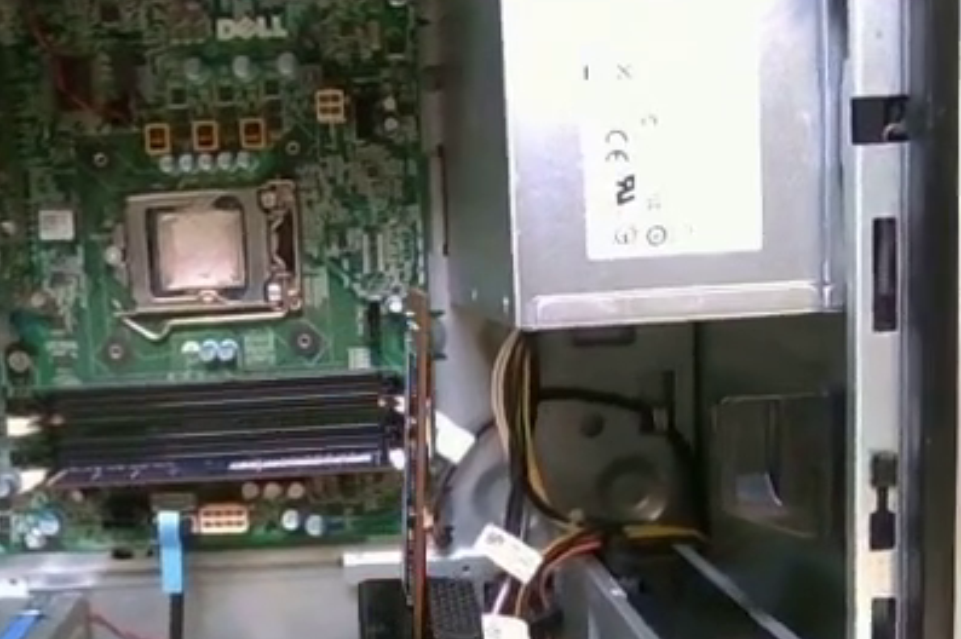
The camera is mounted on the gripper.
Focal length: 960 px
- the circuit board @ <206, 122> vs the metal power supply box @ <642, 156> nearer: the metal power supply box
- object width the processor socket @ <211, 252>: 6.6cm
